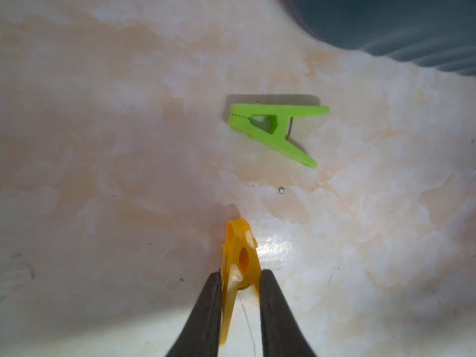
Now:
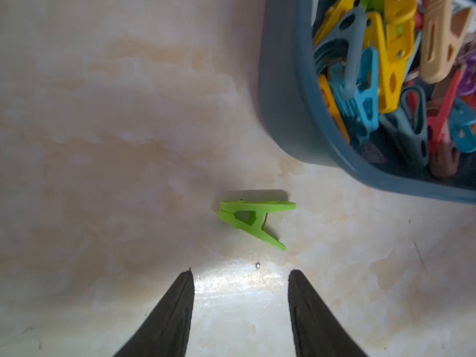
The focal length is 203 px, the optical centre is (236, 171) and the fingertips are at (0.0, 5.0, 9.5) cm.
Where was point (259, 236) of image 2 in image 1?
[283, 149]
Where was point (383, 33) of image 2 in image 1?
out of view
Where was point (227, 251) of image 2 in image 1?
[243, 170]
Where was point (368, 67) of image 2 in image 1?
out of view
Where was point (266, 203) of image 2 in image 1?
[290, 105]
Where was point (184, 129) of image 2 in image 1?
[175, 5]
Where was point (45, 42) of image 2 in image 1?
out of view
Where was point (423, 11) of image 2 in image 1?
out of view
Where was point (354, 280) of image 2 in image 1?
[400, 212]
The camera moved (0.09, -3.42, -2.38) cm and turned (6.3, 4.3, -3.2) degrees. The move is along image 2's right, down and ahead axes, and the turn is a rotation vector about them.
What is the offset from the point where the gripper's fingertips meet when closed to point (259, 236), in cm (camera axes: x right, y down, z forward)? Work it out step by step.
Same point in image 1: (283, 149)
Lens distortion: small
Corrected for the turn = (283, 149) rotated by (-6.3, -4.3, 3.2) degrees = (267, 174)
Parallax in y = 174 − 236 = -62 px
Pixels from centre = 174 − 171 = 3 px
Depth = (focal length × move down − pixels from centre × move ahead) / parallax = (203 × (-3.42) − 3 × (-2.38)) / (-62) = (-694.26 − (-7.14)) / (-62) = -687.12 / (-62) = 11.1 cm
Right of the camera ≈ 1.3 cm
Down from the camera ≈ 3.3 cm
From the fingertips = (right, down, depth) − fingertips = (1.3, 3.3, 11.1) − (0.0, 5.0, 9.5) = (1.3, -1.7, 1.6) cm
Between the fingers? no
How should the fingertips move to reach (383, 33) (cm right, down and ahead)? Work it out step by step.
Same point in image 1: out of view, so can't triangulate
Estimated depth ≈ 12.0 cm
Right of the camera ≈ 8.7 cm
Down from the camera ≈ -7.7 cm
From the fingertips = (right, down, depth) − fingertips = (8.7, -7.7, 12.0) − (0.0, 5.0, 9.5) = (8.7, -12.7, 2.5) cm
Between the fingers? no
